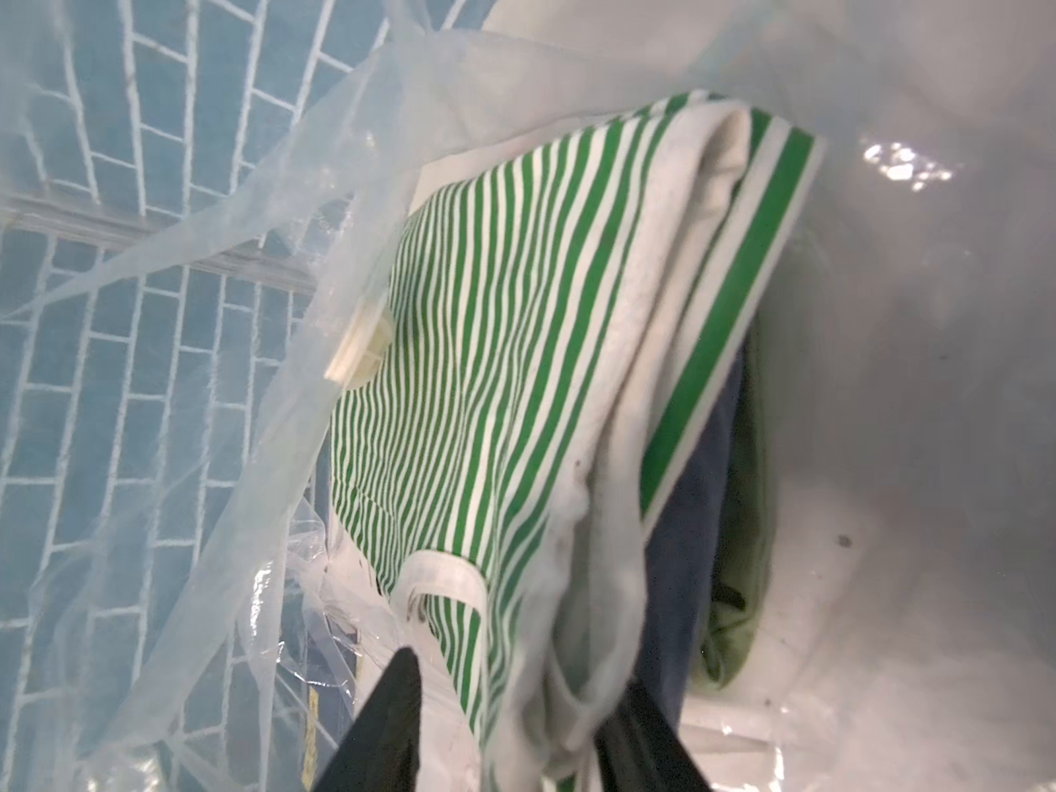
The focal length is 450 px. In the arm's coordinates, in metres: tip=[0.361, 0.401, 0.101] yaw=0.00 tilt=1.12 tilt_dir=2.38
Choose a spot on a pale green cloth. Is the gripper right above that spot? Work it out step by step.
Pale green cloth: pixel (741, 548)
Where the gripper would land: (701, 617)
Error right in the picture ≈ 0.011 m
Error up in the picture ≈ 0.019 m
Picture right, in the arm's axes = (cos(yaw), sin(yaw)) = (cos(0.00), sin(0.00)) = (1.000, 0.000)
Picture up, in the arm's axes = (-sin(yaw), cos(yaw)) = (0.000, 1.000)
Move = error right * picture right + error up * picture up = 0.011 * (1.000, 0.000) + 0.019 * (0.000, 1.000) = (0.011, 0.019) m
Target = tip + move = (0.361, 0.401) + (0.011, 0.019) = (0.372, 0.420) m
Distance to move = sqrt(0.011^2 + 0.019^2) = 0.022 m
Lined up (within 0.02 m)? 0.022 >= 0.02, so no
